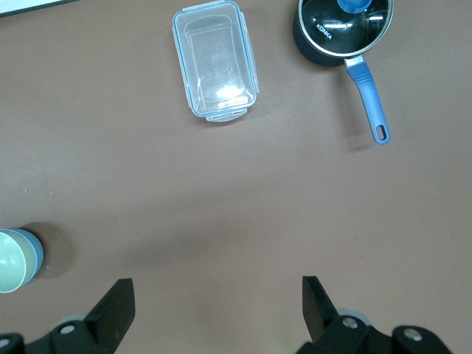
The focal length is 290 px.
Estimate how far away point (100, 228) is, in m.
0.650
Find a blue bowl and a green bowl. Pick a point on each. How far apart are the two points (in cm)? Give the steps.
Blue bowl: pixel (40, 254), depth ~ 62.3 cm
Green bowl: pixel (9, 260), depth ~ 61.7 cm
Offset across the image ~ 6.4 cm
Depth offset = 62.3 - 61.7 = 0.6 cm
Straight-line distance = sqrt(offset across the image**2 + depth offset**2) = sqrt(6.4**2 + 0.6**2) = 6.4 cm
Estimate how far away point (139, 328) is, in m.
0.670
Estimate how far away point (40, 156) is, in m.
0.638
